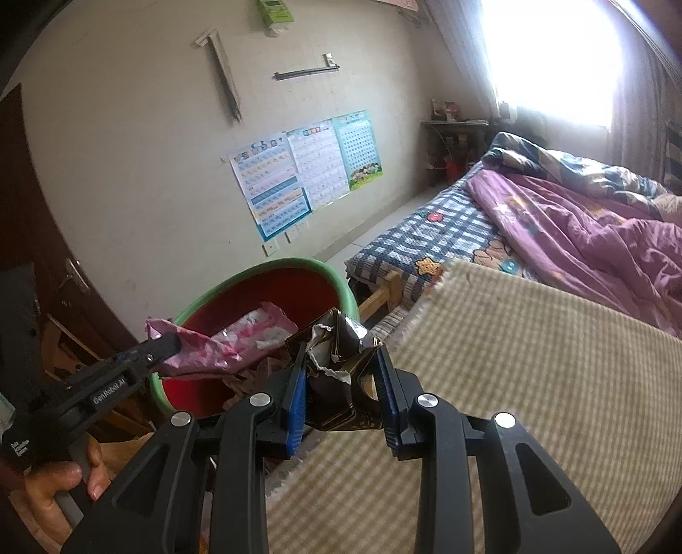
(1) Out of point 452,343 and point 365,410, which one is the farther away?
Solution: point 452,343
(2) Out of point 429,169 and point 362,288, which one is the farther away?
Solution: point 429,169
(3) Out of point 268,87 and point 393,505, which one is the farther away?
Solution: point 268,87
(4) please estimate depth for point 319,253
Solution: 1894 mm
